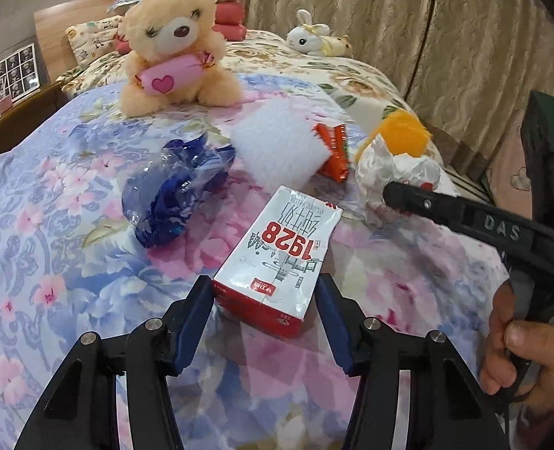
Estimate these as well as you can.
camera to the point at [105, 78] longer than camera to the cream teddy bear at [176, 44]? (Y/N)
Y
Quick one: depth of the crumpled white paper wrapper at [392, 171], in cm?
About 15.8 cm from the camera.
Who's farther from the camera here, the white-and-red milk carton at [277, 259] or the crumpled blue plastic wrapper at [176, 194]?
That's the crumpled blue plastic wrapper.
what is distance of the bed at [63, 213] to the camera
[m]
0.146 m from the camera.
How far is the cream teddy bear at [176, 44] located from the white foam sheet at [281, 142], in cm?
roughly 20.0 cm
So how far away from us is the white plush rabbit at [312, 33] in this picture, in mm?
Around 683 mm.
